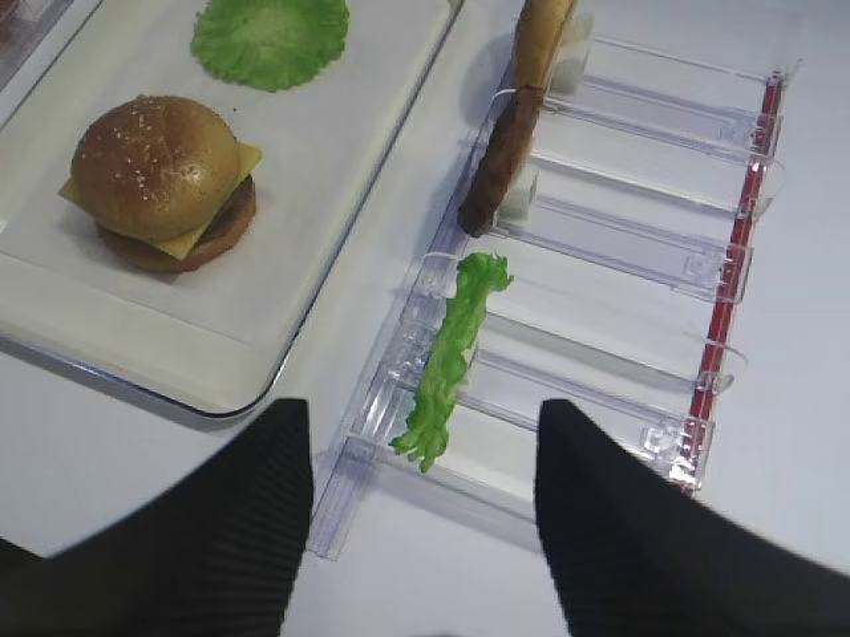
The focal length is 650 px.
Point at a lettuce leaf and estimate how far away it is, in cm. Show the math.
Pixel: (454, 348)
Edge pixels: (410, 460), (493, 254)
Size in pixels = √((493 - 410)² + (460 - 254)²) = 222 px
True size ≈ 10.3 cm
Depth = focal length · true size / size in pixels = 650 · 10.3 / 222 = 30.2 cm
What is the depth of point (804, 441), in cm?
35.1
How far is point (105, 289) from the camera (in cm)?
40.6
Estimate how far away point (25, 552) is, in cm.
34.3
